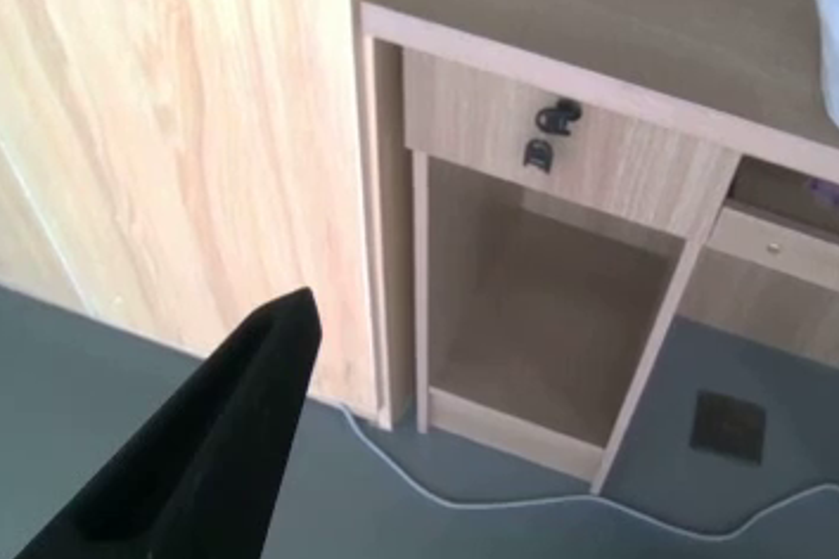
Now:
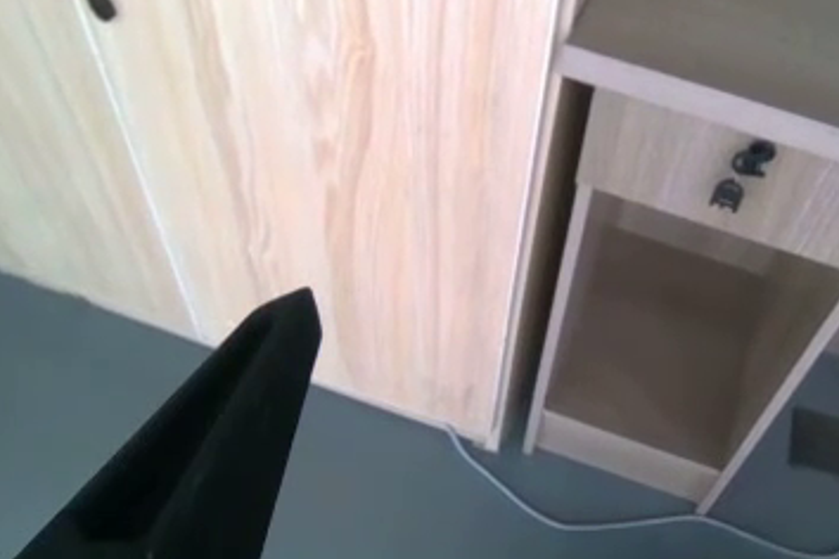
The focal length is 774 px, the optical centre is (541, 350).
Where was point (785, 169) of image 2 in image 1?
[593, 128]
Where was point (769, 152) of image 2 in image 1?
[575, 111]
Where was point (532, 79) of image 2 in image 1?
[339, 37]
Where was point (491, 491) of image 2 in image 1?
[388, 471]
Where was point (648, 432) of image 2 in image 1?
[533, 409]
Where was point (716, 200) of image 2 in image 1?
[529, 160]
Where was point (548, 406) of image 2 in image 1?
[434, 384]
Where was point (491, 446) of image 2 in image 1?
[385, 425]
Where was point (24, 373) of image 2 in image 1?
out of view
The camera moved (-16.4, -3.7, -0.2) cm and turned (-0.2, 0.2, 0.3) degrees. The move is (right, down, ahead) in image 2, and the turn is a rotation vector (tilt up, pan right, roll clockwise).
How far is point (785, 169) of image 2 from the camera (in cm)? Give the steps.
Match in image 1: (593, 128)
Lens distortion: small
Corrected for the turn = (593, 128) rotated by (0.2, -0.2, -0.3) degrees = (589, 125)
Parallax in x = 589 - 785 = -196 px
Pixels from centre = 589 - 541 = 48 px
Depth = (focal length * move right - pixels from centre * move ahead) / parallax = (774 * (-16.4) - 48 * (-0.2)) / (-196) = (-12693.6 - (-9.6)) / (-196) = -12684 / (-196) = 64.7 cm
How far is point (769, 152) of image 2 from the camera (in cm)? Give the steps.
Match in image 1: (575, 111)
Lens distortion: small
Corrected for the turn = (575, 111) rotated by (0.2, -0.2, -0.3) degrees = (571, 108)
Parallax in x = 571 - 769 = -198 px
Pixels from centre = 571 - 541 = 30 px
Depth = (focal length * move right - pixels from centre * move ahead) / parallax = (774 * (-16.4) - 30 * (-0.2)) / (-198) = (-12693.6 - (-6)) / (-198) = -12687.6 / (-198) = 64.1 cm
